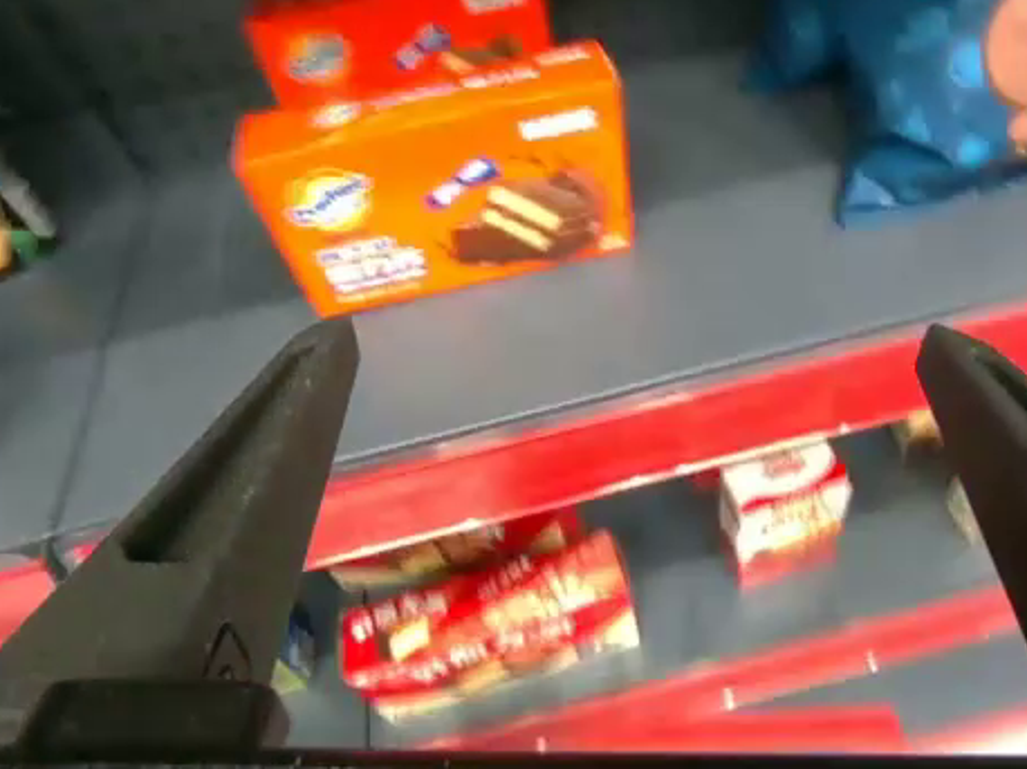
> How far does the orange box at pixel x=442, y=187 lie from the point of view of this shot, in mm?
I'd say 384 millimeters.
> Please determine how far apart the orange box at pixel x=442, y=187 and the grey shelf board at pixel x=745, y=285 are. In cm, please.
approx 17.0 centimeters
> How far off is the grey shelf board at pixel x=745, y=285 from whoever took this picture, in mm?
It's roughly 400 millimeters from the lens.
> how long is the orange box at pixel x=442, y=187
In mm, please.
189 millimeters, roughly.
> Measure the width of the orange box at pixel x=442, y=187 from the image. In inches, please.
Close to 4.4 inches.
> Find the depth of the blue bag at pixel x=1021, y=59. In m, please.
Depth: 0.364 meters.
